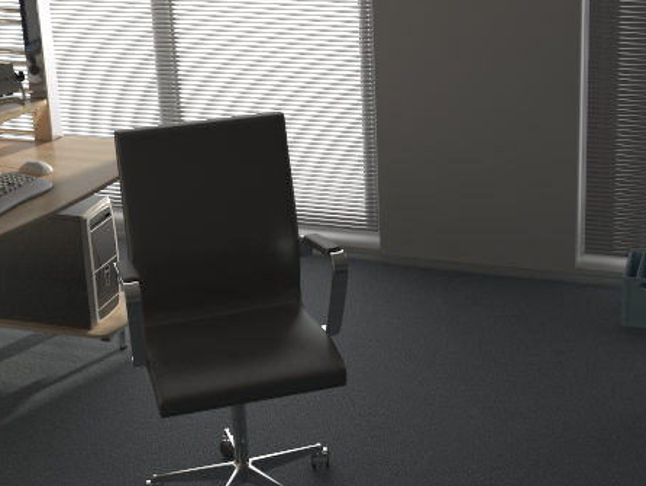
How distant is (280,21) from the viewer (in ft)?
17.2

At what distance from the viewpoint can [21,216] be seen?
3.92 m

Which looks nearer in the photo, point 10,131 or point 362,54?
point 10,131

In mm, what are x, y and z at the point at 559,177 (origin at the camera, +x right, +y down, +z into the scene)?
(910, -250, 4898)

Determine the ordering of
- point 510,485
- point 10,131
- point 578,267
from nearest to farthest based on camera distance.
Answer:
point 510,485 < point 10,131 < point 578,267

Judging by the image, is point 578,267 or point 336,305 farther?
point 578,267

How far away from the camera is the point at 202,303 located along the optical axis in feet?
12.3

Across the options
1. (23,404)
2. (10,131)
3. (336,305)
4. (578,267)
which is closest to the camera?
(336,305)

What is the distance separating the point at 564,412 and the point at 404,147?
1384 mm

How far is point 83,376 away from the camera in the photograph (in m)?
4.53

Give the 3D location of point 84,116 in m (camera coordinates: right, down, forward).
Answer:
(-1.03, -0.55, 5.61)

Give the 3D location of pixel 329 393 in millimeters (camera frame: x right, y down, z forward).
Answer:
(24, 494, 4324)

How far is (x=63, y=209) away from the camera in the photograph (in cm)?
399

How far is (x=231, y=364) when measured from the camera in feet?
11.1

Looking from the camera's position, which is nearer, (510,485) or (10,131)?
(510,485)

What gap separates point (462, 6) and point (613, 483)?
6.24 feet

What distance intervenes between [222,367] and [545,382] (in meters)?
1.39

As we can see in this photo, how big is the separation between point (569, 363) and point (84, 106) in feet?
7.92

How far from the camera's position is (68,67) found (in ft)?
18.2

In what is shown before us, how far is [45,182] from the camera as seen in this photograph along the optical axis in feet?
13.6

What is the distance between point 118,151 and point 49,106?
3.40ft

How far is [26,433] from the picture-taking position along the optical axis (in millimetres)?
4201

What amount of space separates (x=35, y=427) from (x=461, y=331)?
59.5 inches
